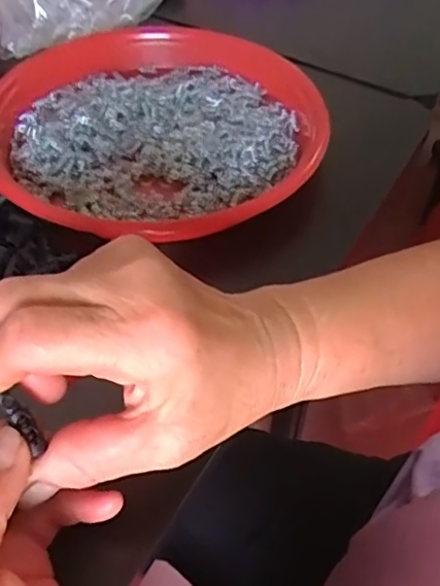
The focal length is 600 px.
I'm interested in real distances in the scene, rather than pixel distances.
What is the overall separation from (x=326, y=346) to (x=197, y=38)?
1.130ft

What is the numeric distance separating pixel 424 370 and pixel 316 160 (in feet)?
0.60

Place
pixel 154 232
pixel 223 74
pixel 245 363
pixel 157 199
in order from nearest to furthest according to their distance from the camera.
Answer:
1. pixel 245 363
2. pixel 154 232
3. pixel 157 199
4. pixel 223 74

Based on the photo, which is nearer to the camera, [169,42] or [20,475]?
[20,475]

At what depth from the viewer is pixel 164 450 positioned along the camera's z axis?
21.5 cm

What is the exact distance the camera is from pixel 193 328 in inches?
8.17

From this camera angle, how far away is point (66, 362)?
20.2 centimetres

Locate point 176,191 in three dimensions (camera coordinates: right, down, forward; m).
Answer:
(-0.029, -0.068, 0.412)

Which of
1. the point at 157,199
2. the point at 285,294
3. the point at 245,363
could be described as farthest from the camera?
the point at 157,199

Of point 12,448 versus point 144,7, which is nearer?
point 12,448

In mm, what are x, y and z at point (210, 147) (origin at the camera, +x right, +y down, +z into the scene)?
(-6, -99, 421)

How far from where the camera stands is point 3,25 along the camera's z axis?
0.48 meters

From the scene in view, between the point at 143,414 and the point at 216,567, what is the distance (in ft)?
1.18

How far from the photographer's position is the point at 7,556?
23.5cm

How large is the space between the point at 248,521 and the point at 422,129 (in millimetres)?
367

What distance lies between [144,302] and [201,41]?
37.2 centimetres

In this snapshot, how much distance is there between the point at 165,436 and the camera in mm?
214

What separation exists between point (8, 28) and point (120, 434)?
1.251 ft

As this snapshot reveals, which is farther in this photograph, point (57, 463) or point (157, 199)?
point (157, 199)

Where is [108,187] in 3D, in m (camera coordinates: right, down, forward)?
(-0.074, -0.070, 0.412)

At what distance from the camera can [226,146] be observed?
42.3cm

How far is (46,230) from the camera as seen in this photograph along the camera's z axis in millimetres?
382

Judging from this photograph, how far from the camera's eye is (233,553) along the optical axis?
518mm
